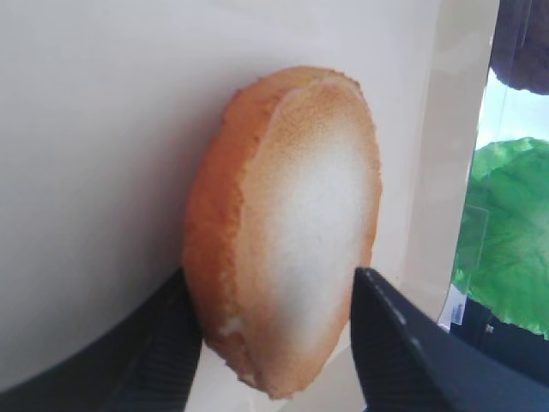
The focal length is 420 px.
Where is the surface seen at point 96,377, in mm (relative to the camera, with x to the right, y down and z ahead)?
(-28, 30, 67)

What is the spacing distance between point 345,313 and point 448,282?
12.5 centimetres

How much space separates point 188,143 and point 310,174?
0.113 feet

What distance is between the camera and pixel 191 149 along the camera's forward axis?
0.116 m

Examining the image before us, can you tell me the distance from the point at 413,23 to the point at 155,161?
132 millimetres

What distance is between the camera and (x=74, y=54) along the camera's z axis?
88 millimetres

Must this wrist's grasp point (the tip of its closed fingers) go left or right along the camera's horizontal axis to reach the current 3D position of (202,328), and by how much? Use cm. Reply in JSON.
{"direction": "left", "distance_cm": 1.9}

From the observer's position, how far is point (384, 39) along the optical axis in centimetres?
16.9

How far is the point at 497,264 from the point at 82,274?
0.251 m

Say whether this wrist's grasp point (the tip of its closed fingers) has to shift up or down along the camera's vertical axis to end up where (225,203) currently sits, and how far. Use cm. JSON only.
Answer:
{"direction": "up", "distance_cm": 2.5}

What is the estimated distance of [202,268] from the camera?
3.65 inches

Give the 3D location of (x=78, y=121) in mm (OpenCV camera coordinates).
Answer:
(-43, -14, 92)

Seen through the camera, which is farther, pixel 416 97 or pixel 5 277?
pixel 416 97

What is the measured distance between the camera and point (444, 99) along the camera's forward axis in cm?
20.8

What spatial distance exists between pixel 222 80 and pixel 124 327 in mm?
68

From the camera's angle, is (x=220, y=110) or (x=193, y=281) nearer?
(x=193, y=281)

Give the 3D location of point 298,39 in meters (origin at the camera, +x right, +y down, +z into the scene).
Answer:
(0.007, -0.047, 0.134)

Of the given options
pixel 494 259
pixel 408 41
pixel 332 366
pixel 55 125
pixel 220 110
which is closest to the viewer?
pixel 55 125

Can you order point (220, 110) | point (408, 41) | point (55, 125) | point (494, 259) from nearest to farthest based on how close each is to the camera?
point (55, 125), point (220, 110), point (408, 41), point (494, 259)

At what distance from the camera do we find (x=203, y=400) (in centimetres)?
14.7

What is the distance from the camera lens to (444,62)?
0.663 feet

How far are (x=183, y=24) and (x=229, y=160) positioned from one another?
3.9 centimetres

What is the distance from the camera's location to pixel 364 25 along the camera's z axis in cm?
15.7

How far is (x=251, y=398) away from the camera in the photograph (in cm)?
16.7

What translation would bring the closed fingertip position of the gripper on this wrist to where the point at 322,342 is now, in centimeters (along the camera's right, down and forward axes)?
(1.3, 2.0, 0.8)

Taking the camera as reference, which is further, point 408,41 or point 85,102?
point 408,41

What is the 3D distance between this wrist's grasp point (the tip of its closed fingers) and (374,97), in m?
0.095
